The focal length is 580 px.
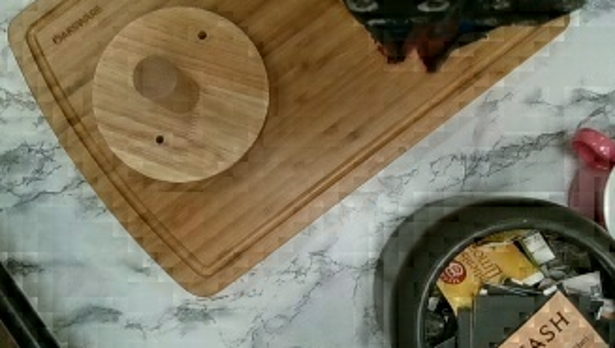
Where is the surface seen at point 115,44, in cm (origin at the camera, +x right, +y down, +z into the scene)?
(-15.6, -10.5, 47.0)

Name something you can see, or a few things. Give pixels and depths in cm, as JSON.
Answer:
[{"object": "cutting board", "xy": [298, 138], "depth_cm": 48.7}, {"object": "bench", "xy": [298, 311], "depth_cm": 50.2}]

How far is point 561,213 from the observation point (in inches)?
14.34

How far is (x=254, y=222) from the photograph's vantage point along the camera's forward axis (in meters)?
0.486

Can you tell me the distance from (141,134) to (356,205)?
18.8cm

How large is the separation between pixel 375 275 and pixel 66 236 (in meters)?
0.269

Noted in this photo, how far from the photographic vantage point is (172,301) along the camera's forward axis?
1.654 feet

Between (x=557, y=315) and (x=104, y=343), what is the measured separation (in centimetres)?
36.3

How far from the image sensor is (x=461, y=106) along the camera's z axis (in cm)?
48.5

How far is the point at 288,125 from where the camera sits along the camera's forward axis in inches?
19.19

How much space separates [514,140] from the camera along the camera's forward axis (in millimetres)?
502

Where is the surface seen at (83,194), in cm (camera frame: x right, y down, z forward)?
(-19.5, 1.8, 50.8)

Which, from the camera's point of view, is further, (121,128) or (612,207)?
(121,128)

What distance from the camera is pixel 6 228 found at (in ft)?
1.678

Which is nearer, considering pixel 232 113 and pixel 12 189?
pixel 232 113

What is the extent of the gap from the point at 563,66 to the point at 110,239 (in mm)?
421

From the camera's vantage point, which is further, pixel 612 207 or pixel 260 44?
pixel 260 44

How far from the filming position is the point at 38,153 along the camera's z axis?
511mm
